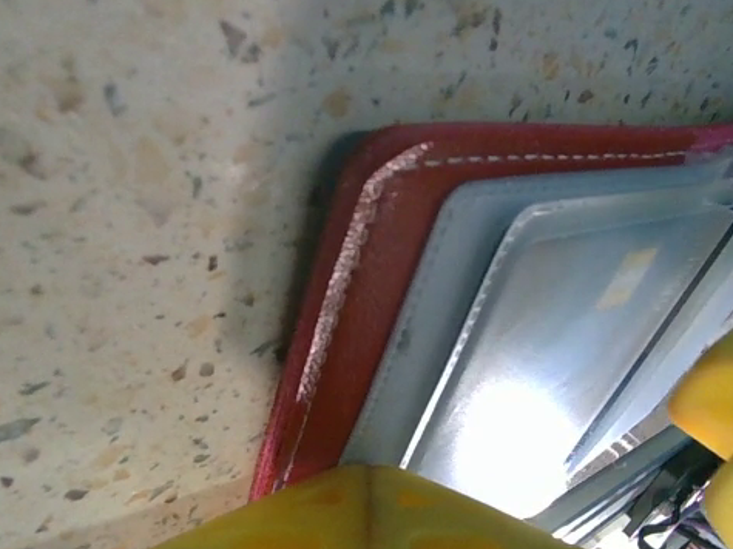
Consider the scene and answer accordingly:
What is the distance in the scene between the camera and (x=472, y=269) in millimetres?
76

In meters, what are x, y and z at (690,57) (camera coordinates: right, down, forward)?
(0.048, -0.032, 0.090)

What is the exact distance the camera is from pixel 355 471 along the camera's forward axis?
0.279 feet

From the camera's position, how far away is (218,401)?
0.232ft

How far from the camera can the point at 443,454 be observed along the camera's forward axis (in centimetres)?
10.7

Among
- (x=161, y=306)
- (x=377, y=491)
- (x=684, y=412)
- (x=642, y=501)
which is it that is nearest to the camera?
(x=161, y=306)

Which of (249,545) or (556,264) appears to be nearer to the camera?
(249,545)

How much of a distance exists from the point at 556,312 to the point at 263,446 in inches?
2.03

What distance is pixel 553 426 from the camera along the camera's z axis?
0.447ft

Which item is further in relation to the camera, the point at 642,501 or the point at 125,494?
the point at 642,501

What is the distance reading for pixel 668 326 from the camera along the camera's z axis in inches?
5.66

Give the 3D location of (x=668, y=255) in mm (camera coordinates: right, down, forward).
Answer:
(57, -4, 114)

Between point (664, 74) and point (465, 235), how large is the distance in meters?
0.044

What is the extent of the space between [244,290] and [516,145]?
0.115ft

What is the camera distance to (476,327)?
0.280 feet

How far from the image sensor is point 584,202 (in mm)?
82

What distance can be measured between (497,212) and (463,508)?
0.037 meters

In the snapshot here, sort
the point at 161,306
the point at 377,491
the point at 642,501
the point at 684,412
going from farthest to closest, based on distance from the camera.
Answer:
the point at 642,501, the point at 684,412, the point at 377,491, the point at 161,306

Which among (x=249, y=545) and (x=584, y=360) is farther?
(x=584, y=360)

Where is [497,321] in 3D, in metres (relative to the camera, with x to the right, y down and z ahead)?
(0.019, 0.007, 0.088)

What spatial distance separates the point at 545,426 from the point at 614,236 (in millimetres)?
55

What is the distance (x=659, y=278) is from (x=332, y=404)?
7.7 centimetres

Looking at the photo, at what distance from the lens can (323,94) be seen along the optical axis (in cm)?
5.4
